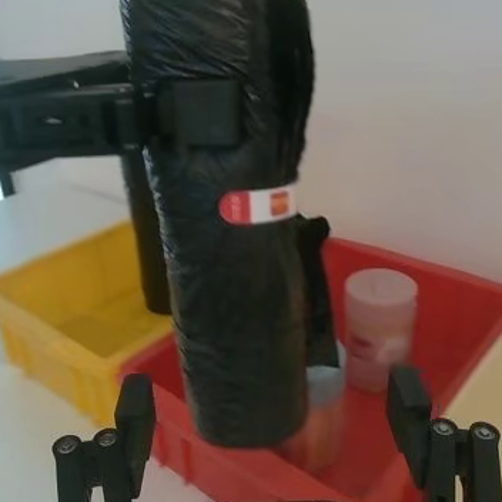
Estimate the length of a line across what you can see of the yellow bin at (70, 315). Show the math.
Actual size ≈ 12.3 cm
Edges: (17, 365), (148, 310)
Size in pixels = √((148 − 17)² + (365 − 310)²) = 142 px
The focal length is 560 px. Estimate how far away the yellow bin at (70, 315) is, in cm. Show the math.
Distance from the camera = focal length × actual size ÷ size in pixels = 560 × 12.3 ÷ 142 = 48.5 cm
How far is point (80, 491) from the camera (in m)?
0.135
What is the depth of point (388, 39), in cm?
46.7
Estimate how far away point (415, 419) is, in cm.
15.6
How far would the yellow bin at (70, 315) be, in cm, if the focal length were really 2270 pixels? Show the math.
Distance from the camera = focal length × actual size ÷ size in pixels = 2270 × 12.3 ÷ 142 = 196.6 cm
